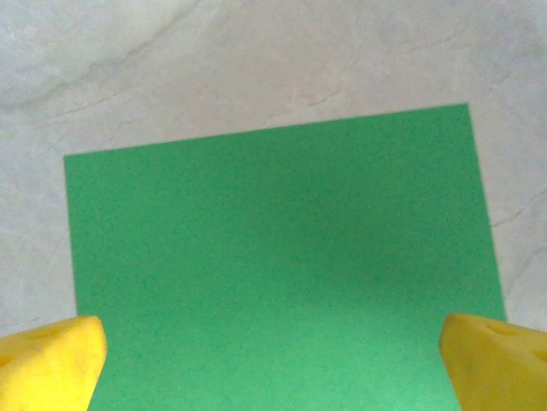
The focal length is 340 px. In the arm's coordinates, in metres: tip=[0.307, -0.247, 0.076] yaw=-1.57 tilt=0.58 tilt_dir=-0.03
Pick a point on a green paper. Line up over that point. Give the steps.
Green paper: at (278, 269)
Spot straight below the gripper: (267, 301)
Gap right in the picture ≈ 0.005 m
Gap up in the picture ≈ 0.014 m
Picture right, in the arm's axes = (cos(yaw), sin(yaw)) = (cos(-1.57), sin(-1.57)) = (0.001, -1.000)
Picture up, in the arm's axes = (-sin(yaw), cos(yaw)) = (1.000, 0.001)
Move = gap right × picture right + gap up × picture up = 0.005 × (0.001, -1.000) + 0.014 × (1.000, 0.001) = (0.014, -0.005) m
Target = tip + move = (0.307, -0.247) + (0.014, -0.005) = (0.321, -0.252) m
Distance to move = √(0.014² + (-0.005)²) = 0.015 m
Lined up already (within 0.02 m)? 0.015 < 0.02, so yes
